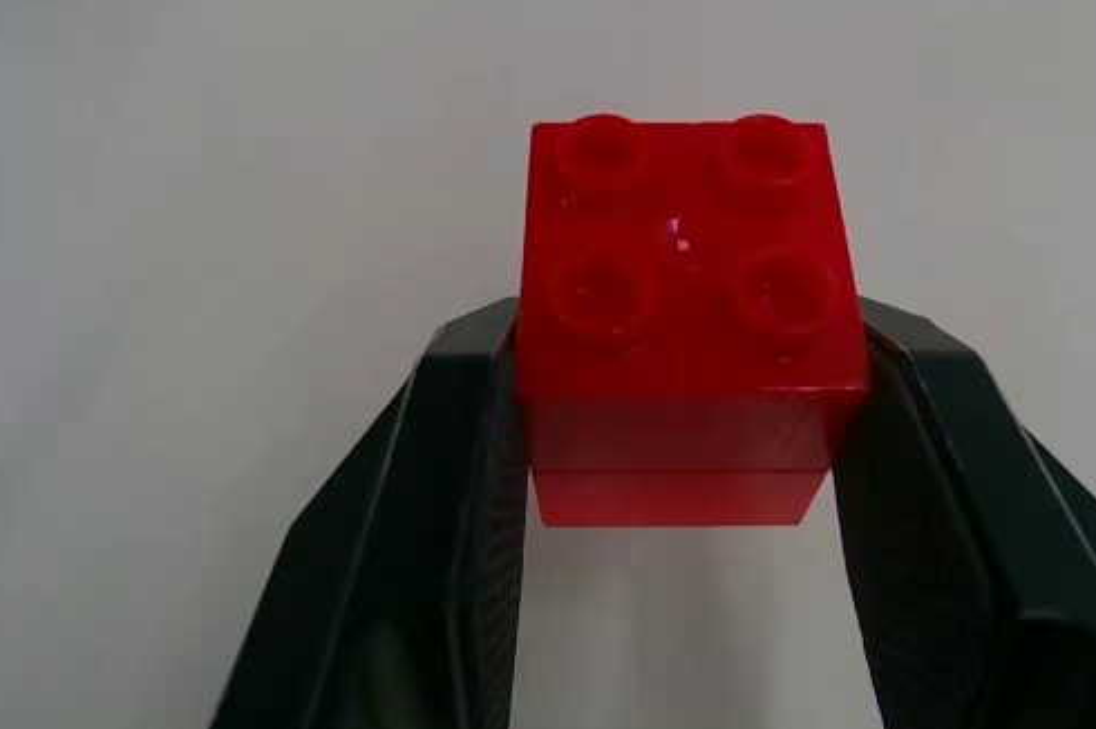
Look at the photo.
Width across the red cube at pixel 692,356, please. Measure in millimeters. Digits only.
30
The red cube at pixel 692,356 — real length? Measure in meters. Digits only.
0.044
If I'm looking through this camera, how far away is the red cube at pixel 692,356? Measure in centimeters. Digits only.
7.7
